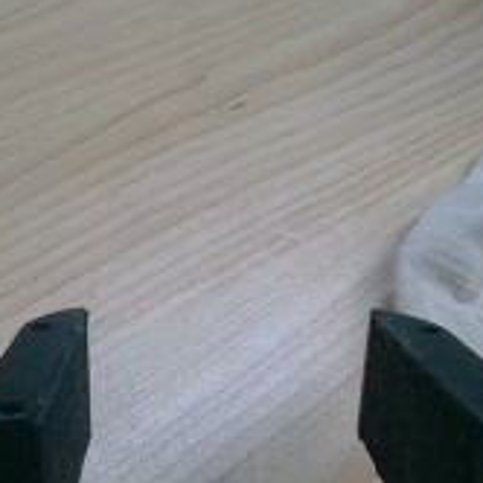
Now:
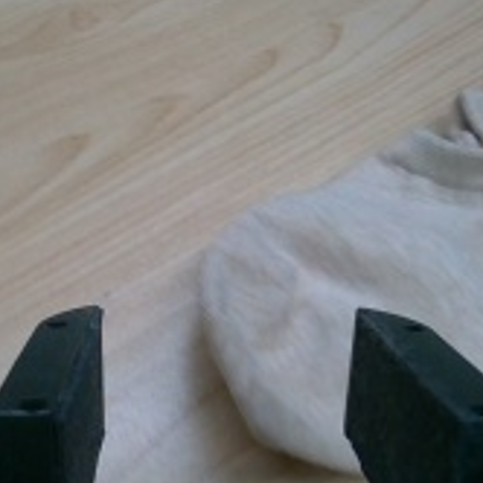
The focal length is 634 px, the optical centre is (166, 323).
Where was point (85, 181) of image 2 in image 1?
[64, 3]
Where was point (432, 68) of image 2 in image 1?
out of view
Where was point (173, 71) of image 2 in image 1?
out of view
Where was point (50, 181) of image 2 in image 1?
[39, 3]
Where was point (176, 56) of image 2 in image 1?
out of view
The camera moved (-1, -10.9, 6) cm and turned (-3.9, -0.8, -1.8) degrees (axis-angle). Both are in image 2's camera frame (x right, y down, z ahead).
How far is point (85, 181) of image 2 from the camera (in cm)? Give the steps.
Match in image 1: (64, 3)
Lens distortion: small
Without the rotation = (64, 3) rotated by (3.9, 0.8, 1.8) degrees = (80, -55)
Disparity in y = -55 − 181 = -236 px
Pixels from centre = -55 − 323 = -378 px
Depth = (focal length × move down − pixels from centre × move ahead) / disparity = (634 × (-10.9) − (-378) × 6) / (-236) = (-6910.6 − (-2268)) / (-236) = -4642.6 / (-236) = 19.7 cm
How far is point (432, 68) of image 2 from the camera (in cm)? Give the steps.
Match in image 1: out of view, so can't triangulate
Depth ≈ 23.2 cm
